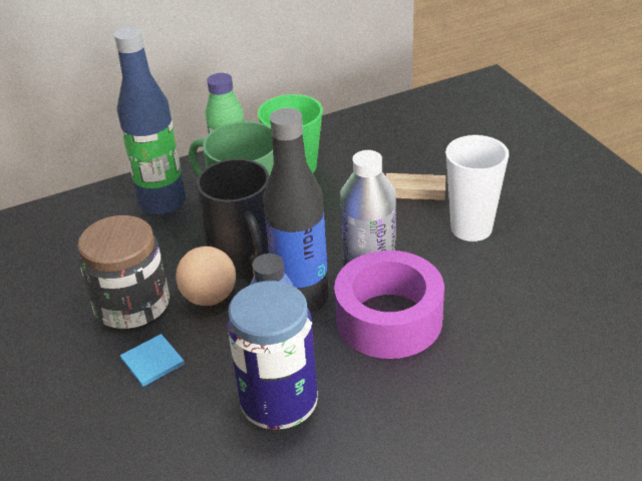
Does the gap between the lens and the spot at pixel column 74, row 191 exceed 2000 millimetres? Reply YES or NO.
NO.
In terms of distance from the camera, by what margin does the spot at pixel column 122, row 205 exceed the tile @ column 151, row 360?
211 millimetres.
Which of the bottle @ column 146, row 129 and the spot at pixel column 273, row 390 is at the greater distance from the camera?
The bottle @ column 146, row 129.
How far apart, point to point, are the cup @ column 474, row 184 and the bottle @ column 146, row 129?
378 millimetres.
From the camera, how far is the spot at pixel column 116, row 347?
937 millimetres.
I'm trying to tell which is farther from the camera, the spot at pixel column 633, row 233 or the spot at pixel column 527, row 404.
The spot at pixel column 633, row 233.
